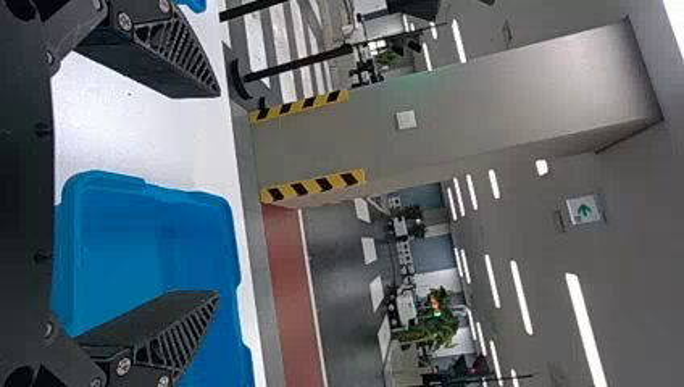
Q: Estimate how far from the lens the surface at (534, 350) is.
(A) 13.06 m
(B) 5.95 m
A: B
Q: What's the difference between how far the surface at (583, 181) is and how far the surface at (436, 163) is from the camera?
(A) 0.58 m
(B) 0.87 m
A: B
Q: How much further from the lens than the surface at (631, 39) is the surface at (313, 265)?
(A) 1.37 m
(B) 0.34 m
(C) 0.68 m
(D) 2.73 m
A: A
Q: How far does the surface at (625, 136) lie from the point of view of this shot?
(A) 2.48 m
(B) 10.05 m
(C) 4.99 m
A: A
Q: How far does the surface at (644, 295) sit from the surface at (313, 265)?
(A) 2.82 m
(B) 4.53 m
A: A
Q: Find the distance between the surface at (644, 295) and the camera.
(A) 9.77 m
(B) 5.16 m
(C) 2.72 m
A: C
